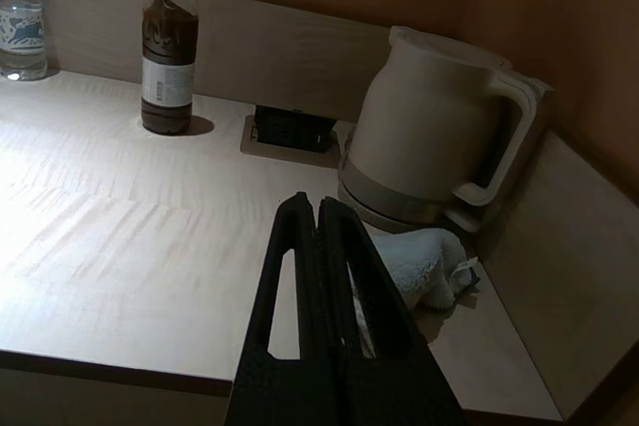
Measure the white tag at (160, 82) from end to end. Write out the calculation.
Physical span: about 5.9 cm
Endpoints: (142, 81), (192, 84)
Apparent span = sqrt((192 - 142)^2 + (84 - 81)^2) = 50 px
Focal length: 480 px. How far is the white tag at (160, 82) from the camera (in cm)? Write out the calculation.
Depth = focal length * physical span / apparent span = 480 * 5.9 / 50 = 56.6 cm
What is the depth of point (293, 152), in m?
0.636
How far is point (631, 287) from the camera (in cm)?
31.4
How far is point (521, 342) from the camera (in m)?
0.418
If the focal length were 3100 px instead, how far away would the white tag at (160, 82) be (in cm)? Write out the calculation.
Depth = focal length * physical span / apparent span = 3100 * 5.9 / 50 = 365.8 cm
